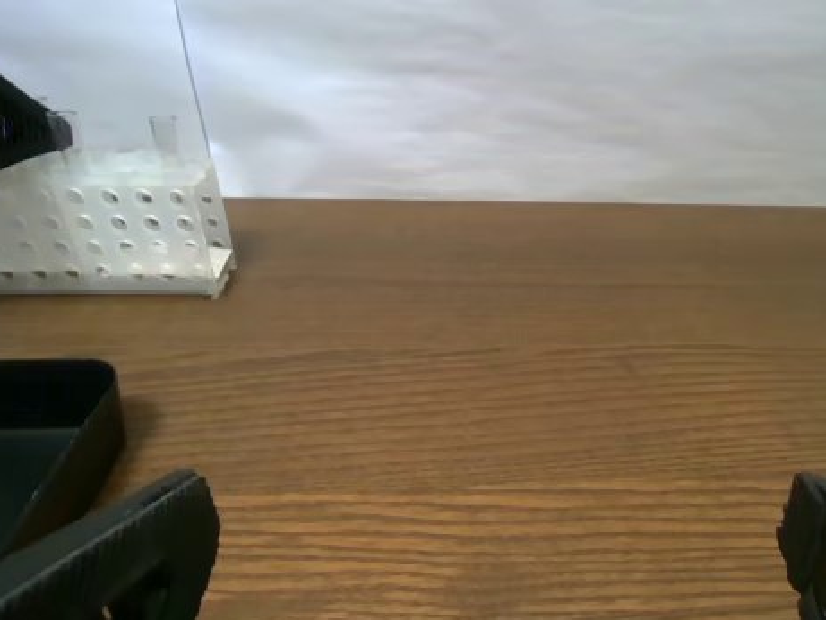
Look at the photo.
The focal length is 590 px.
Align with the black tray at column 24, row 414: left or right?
Left.
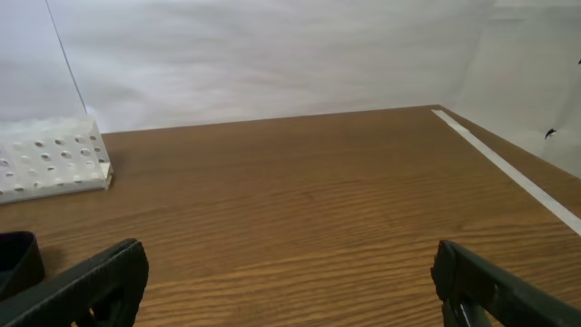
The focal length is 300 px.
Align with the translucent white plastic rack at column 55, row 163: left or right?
Left.
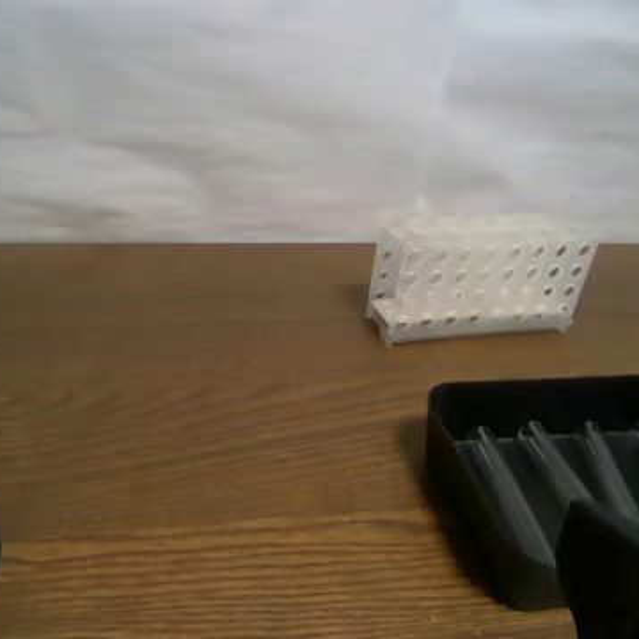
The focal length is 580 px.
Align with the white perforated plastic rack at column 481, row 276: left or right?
Right.
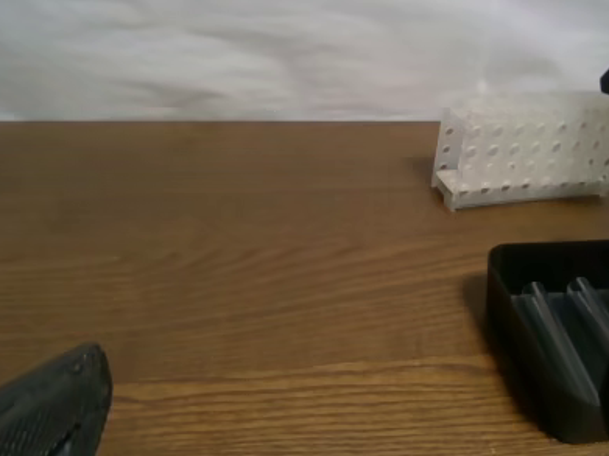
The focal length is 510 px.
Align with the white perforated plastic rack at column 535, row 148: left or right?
Right.
